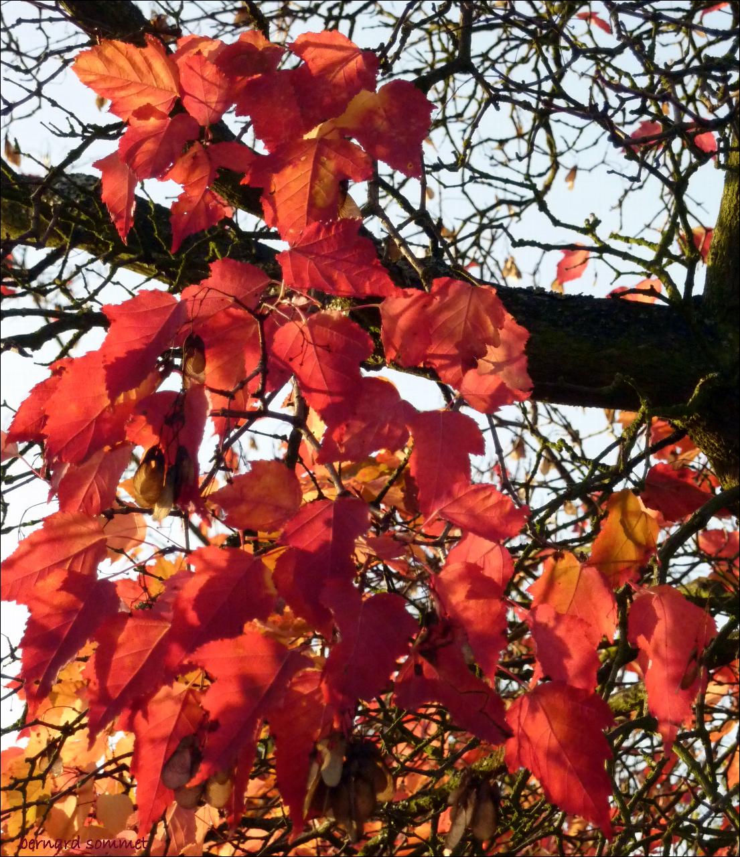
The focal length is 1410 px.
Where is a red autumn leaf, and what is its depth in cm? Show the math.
Position in the image: (670, 654)
Endpoints: (666, 585), (670, 750)
Apparent size = sqrt((670 - 666)^2 + (750 - 585)^2) = 165 px
Physical size: about 7.0 cm
Depth = focal length * physical size / apparent size = 1410 * 7.0 / 165 = 59.8 cm
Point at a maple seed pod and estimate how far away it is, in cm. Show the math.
Position in the image: (149, 478)
Endpoints: (144, 507), (156, 446)
Apparent size = sqrt((156 - 144)^2 + (507 - 446)^2) = 62 px
Physical size: about 2.4 cm
Depth = focal length * physical size / apparent size = 1410 * 2.4 / 62 = 54.6 cm
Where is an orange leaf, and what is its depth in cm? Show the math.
Position in the image: (129, 75)
Endpoints: (75, 61), (178, 88)
Apparent size = sqrt((178 - 75)^2 + (88 - 61)^2) = 106 px
Physical size: about 4.8 cm
Depth = focal length * physical size / apparent size = 1410 * 4.8 / 106 = 63.8 cm
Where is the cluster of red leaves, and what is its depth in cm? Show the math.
Position in the image: (277, 121)
Endpoints: (74, 69), (418, 175)
Apparent size = sqrt((418 - 74)^2 + (175 - 69)^2) = 360 px
Physical size: about 15.4 cm
Depth = focal length * physical size / apparent size = 1410 * 15.4 / 360 = 60.3 cm
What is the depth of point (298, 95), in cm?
59.3
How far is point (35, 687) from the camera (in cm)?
53.2
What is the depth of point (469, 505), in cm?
55.8
